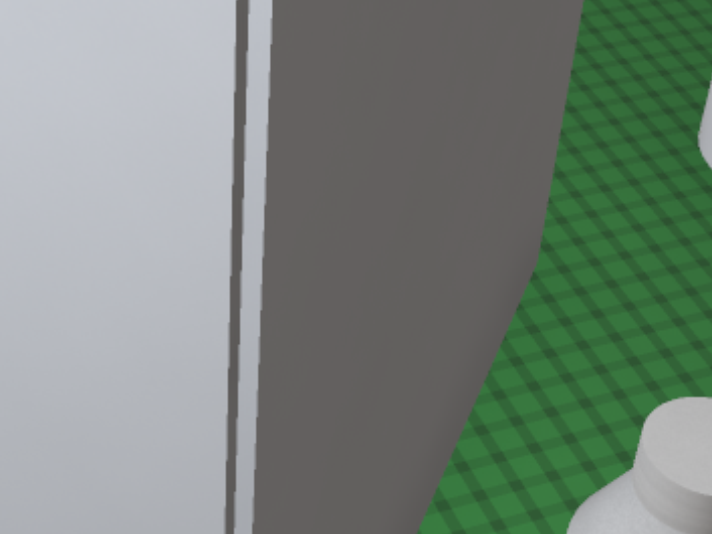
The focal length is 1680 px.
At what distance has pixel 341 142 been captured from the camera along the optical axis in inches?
11.49

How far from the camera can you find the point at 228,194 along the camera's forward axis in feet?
0.83

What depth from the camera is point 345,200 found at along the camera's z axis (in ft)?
1.00

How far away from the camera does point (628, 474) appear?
1.251 ft

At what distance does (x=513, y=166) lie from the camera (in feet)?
1.60

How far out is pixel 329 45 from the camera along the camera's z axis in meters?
0.27

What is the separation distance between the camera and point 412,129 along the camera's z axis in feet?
1.13

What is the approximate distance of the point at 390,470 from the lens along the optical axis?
1.402 feet

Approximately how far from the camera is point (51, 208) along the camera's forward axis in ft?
0.88
